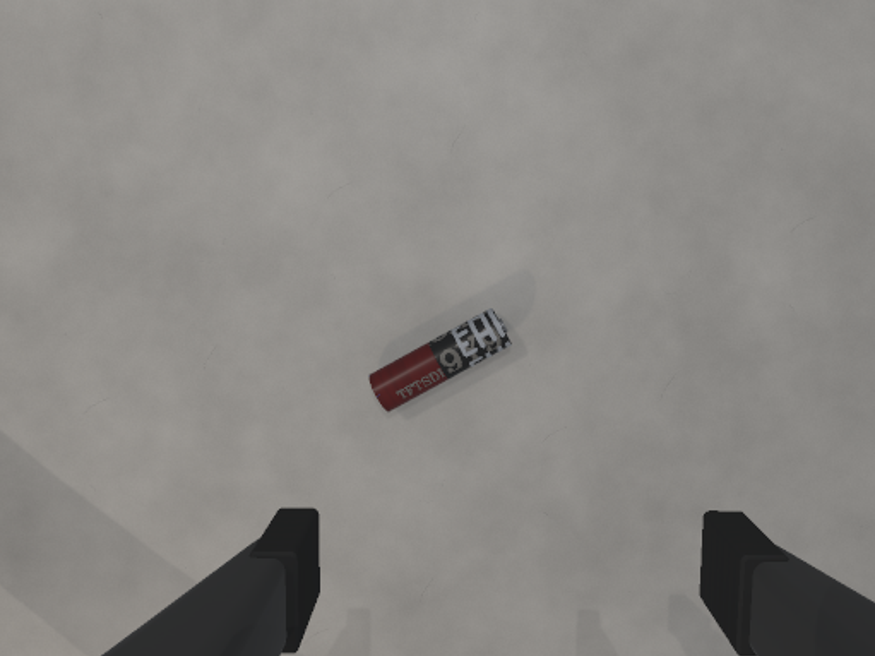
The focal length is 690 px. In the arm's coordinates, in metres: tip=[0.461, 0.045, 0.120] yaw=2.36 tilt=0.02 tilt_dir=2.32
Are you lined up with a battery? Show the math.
Battery: pixel (439, 360)
Where the gripper would land: (469, 352)
Gap right in the image ≈ -0.015 m
Gap up in the image ≈ -0.003 m
Image right, in the arm's axes = (cos(yaw), sin(yaw)) = (cos(2.36), sin(2.36)) = (-0.710, 0.704)
Image up, in the arm's axes = (-sin(yaw), cos(yaw)) = (-0.704, -0.710)
Move = gap right × image right + gap up × image up = -0.015 × (-0.710, 0.704) + (-0.003) × (-0.704, -0.710) = (0.013, -0.008) m
New position = tip + move = (0.461, 0.045) + (0.013, -0.008) = (0.474, 0.037) m
Length of the move = √(0.013² + (-0.008)²) = 0.015 m
Lined up (within 0.02 m)? 0.015 < 0.02, so yes
